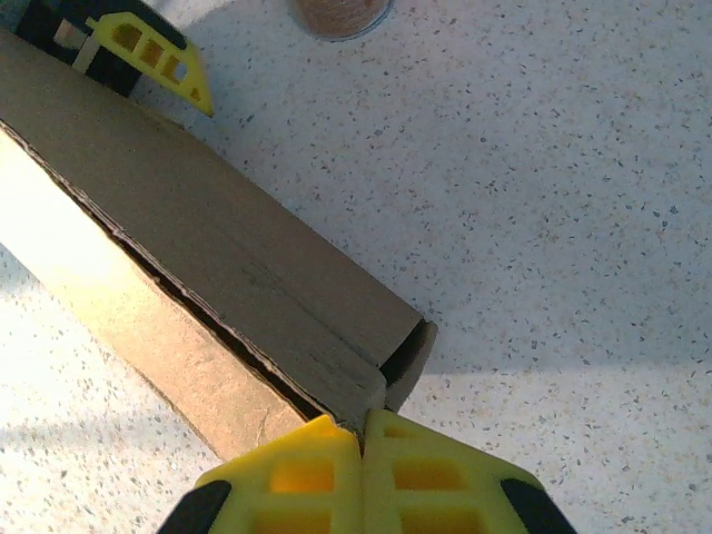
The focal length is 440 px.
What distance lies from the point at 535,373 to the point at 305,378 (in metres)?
0.179

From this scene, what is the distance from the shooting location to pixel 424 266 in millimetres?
254

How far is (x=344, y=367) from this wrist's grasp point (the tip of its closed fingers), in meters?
0.025

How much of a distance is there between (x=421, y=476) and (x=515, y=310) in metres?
0.188

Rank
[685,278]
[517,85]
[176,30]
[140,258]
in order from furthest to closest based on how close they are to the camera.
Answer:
1. [517,85]
2. [685,278]
3. [176,30]
4. [140,258]

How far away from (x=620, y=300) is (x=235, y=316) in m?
0.214

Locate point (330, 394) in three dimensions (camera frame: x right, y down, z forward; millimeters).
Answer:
(-6, 28, 98)

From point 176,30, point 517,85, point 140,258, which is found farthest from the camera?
point 517,85

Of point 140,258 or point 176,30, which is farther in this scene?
point 176,30

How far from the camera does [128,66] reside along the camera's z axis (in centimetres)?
28.0

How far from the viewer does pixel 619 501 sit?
224mm

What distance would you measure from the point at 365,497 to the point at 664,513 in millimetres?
242

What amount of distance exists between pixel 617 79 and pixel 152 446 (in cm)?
35.4

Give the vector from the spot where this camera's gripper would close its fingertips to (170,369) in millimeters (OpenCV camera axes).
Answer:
(-53, -8, 26)

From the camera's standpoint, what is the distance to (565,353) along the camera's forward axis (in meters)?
0.236

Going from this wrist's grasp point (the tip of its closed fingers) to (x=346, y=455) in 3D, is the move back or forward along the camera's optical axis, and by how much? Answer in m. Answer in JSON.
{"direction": "back", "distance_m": 0.023}

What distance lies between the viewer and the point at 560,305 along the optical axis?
0.786 feet

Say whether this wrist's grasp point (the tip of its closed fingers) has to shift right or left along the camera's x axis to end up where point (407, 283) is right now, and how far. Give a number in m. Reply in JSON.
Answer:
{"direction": "right", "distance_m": 0.028}

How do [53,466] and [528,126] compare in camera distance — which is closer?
[528,126]

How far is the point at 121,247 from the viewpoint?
0.119 m

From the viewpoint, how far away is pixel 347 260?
0.831ft

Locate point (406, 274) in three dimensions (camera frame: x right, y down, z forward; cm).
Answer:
(2.9, 0.2, 25.5)

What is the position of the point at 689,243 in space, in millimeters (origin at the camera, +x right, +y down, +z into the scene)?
(179, -15, 233)

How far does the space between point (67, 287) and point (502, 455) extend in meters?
0.218

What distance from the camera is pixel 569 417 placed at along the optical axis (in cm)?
23.2

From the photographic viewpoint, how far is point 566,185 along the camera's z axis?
0.246m

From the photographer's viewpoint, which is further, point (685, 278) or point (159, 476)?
point (159, 476)
